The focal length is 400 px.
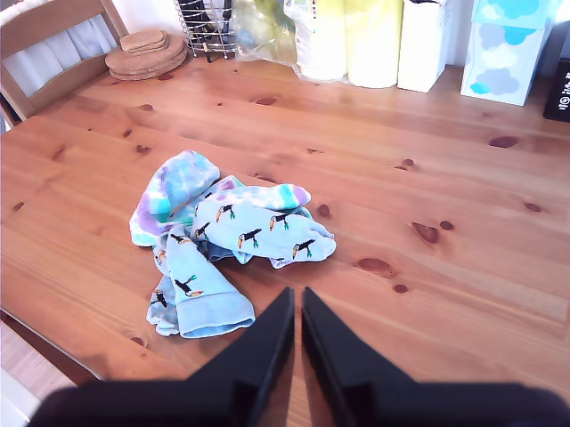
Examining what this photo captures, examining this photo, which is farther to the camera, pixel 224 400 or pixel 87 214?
pixel 87 214

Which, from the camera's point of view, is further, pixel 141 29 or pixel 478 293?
pixel 141 29

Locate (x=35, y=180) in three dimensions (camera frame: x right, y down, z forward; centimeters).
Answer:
(-42.1, -5.9, 66.6)

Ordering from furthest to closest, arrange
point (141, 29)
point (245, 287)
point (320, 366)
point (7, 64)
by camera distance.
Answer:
1. point (141, 29)
2. point (7, 64)
3. point (245, 287)
4. point (320, 366)

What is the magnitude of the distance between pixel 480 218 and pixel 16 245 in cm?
60.7

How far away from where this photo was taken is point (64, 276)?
0.503 m

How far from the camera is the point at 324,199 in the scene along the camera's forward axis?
21.24 inches

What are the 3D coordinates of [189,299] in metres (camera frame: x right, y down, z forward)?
(-0.103, 0.084, 0.408)

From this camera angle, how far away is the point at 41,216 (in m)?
0.595

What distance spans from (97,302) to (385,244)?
0.339m

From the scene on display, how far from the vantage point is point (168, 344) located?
1.357ft

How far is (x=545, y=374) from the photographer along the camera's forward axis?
34.5 centimetres

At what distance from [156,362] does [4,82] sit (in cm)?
70.3

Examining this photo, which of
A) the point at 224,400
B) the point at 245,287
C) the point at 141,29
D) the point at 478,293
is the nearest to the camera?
the point at 224,400

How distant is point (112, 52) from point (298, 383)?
0.857 metres

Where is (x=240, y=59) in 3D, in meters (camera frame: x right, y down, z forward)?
(-0.112, -0.350, 0.902)

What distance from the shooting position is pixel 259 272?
0.466 m

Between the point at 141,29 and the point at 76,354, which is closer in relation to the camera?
the point at 76,354

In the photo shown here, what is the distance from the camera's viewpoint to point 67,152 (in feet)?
2.346

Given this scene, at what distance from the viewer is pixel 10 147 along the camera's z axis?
75.9 centimetres

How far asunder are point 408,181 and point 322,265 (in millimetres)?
181

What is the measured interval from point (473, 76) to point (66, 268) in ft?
2.157

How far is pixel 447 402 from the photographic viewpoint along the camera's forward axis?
2.12 inches
